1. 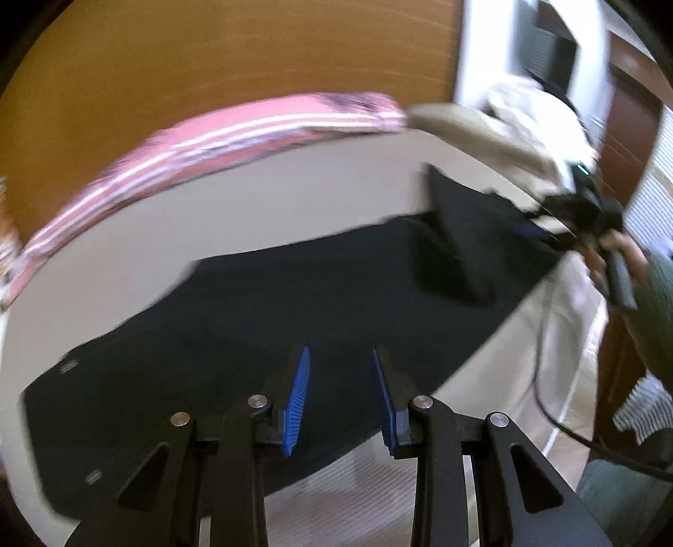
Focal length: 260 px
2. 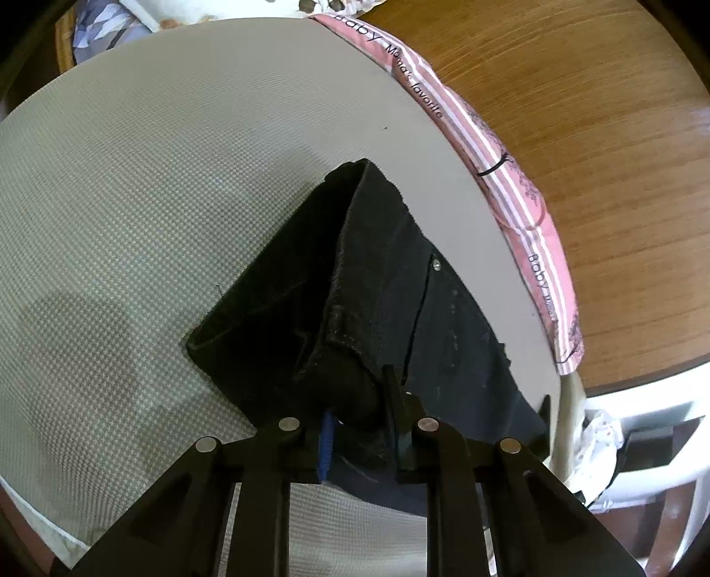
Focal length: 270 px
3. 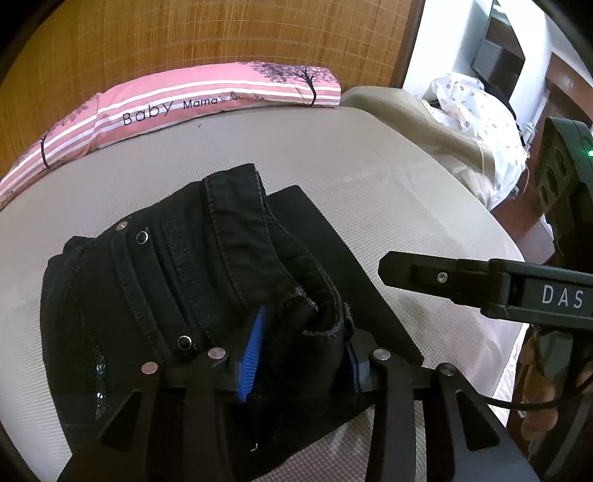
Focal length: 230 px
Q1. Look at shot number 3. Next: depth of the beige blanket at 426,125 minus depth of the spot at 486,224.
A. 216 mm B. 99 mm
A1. A. 216 mm

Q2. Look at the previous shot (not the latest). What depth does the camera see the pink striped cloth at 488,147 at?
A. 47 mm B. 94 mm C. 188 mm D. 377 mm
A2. D. 377 mm

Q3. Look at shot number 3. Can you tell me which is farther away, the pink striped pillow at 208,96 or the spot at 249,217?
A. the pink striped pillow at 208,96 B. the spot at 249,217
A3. A. the pink striped pillow at 208,96

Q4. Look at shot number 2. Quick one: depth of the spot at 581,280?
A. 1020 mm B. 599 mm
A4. B. 599 mm

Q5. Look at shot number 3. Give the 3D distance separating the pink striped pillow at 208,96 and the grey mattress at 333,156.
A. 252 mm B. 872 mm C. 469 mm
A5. A. 252 mm

